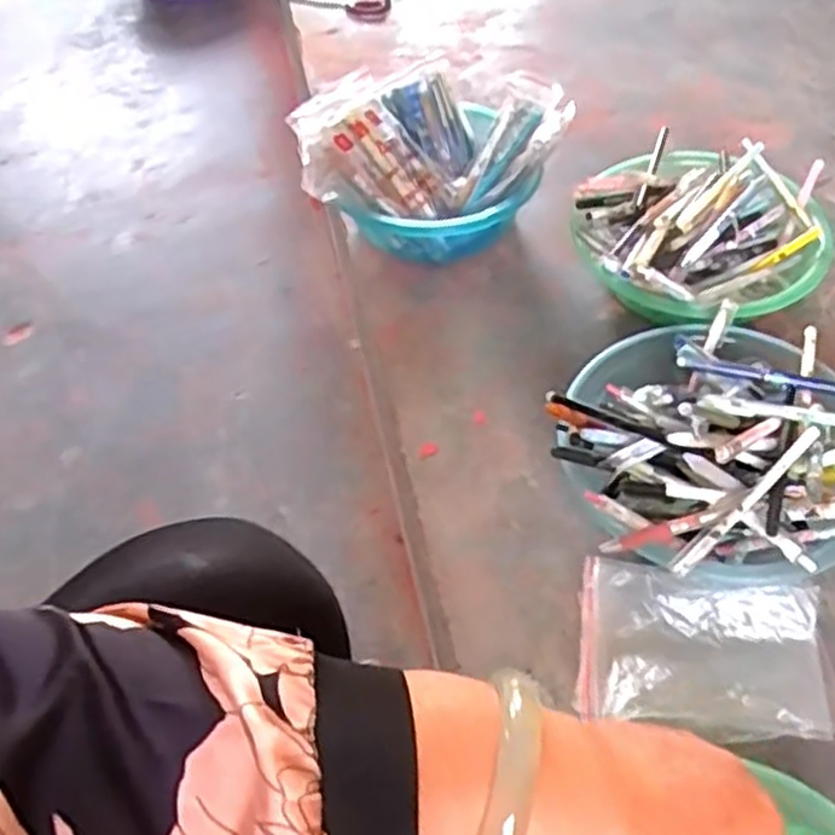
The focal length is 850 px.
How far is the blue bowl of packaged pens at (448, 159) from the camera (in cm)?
87.4
